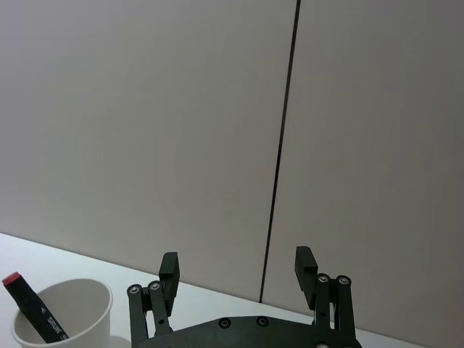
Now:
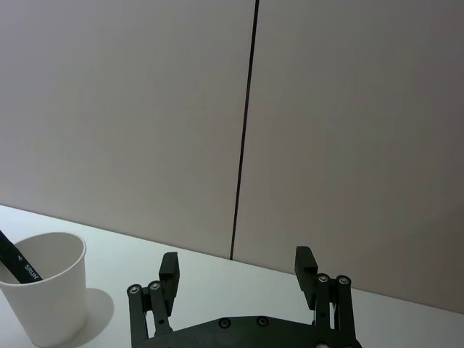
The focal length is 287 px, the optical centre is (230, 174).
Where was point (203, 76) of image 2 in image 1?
[234, 112]
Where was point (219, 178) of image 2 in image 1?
[249, 217]
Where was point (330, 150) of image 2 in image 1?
[372, 189]
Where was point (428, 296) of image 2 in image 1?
out of view
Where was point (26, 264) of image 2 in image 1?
[49, 316]
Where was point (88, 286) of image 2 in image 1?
[111, 335]
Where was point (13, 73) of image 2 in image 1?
[43, 111]
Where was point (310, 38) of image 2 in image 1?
[350, 73]
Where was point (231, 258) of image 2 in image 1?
[260, 301]
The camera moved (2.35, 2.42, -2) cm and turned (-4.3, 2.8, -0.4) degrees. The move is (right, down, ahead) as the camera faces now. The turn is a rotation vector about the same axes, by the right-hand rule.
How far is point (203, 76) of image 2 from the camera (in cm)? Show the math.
In image 1: (234, 112)
Lens distortion: small
Corrected for the turn = (234, 112) rotated by (4.3, -2.8, 0.4) degrees = (220, 89)
Parallax in x = 220 − 203 = 17 px
Pixels from centre = 220 − 230 = -10 px
Depth = (focal length × move right − pixels from centre × move ahead) / parallax = (287 × 2.35 − (-10) × (-2)) / 17 = (674.45 − 20) / 17 = 654.45 / 17 = 38.5 cm
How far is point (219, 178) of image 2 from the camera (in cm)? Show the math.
In image 1: (249, 217)
Lens distortion: small
Corrected for the turn = (249, 217) rotated by (4.3, -2.8, 0.4) degrees = (235, 195)
Parallax in y = 195 − 178 = 17 px
Pixels from centre = 195 − 174 = 21 px
Depth = (focal length × move down − pixels from centre × move ahead) / parallax = (287 × 2.42 − 21 × (-2)) / 17 = (694.54 − (-42)) / 17 = 736.54 / 17 = 43.3 cm
